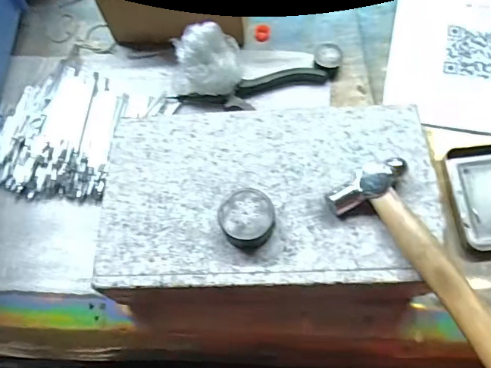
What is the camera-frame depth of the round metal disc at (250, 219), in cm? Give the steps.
Edge pixels: (246, 188), (246, 249)
True span parallel to the image plane ~ 4.3 cm
Span in the image = 249 - 188 = 61 px
Focal length ~ 440 px
Depth = focal length * true span / span in the image = 440 * 4.3 / 61 = 31.0 cm
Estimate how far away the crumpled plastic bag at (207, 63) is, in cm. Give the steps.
Edge pixels: (208, 21), (207, 95)
True span parallel to the image plane ~ 7.1 cm
Span in the image = sqrt((208 - 207)**2 + (95 - 21)**2) = 74 px
Depth = focal length * true span / span in the image = 440 * 7.1 / 74 = 42.2 cm
